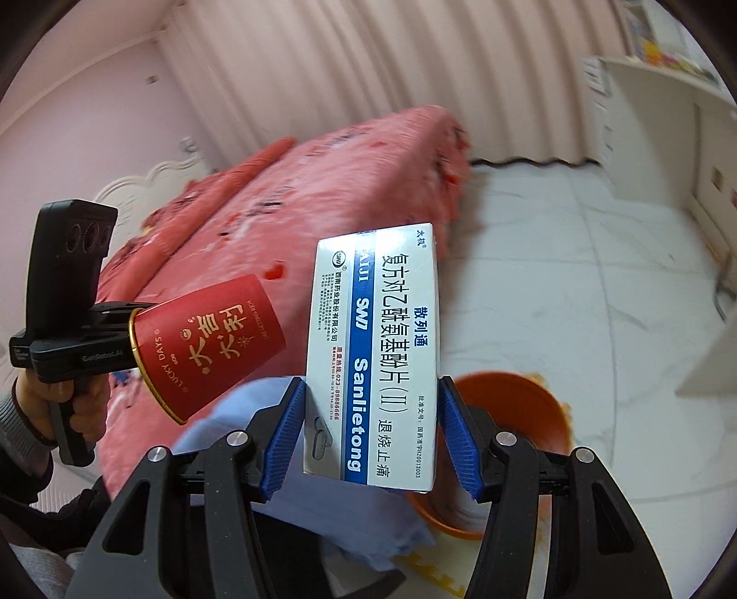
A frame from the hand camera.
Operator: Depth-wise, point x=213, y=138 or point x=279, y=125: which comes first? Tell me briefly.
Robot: The closer one is point x=279, y=125.
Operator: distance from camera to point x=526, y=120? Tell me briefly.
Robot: It's 46.0 inches away.
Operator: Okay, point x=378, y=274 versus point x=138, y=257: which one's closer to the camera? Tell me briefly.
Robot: Point x=378, y=274 is closer to the camera.
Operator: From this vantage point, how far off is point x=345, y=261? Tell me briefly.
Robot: Somewhere near 5.1 inches.
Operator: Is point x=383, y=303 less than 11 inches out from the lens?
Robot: Yes
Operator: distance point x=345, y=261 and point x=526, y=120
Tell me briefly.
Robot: Looks like 69.4 inches.
